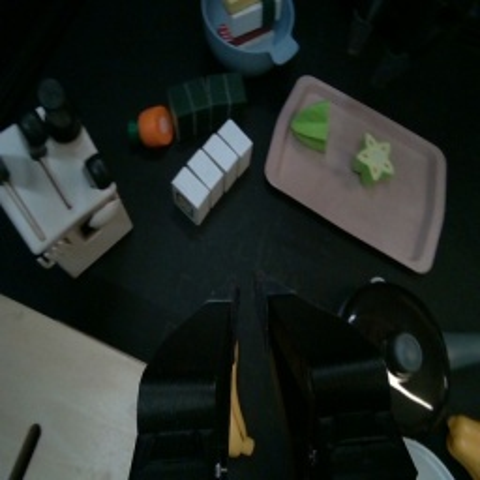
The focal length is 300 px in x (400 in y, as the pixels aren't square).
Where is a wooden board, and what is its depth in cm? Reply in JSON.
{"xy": [75, 404], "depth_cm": 17.7}
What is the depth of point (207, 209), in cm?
32.2
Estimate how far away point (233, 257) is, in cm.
32.1
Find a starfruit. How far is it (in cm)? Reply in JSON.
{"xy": [374, 160], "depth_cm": 33.1}
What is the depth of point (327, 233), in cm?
33.8
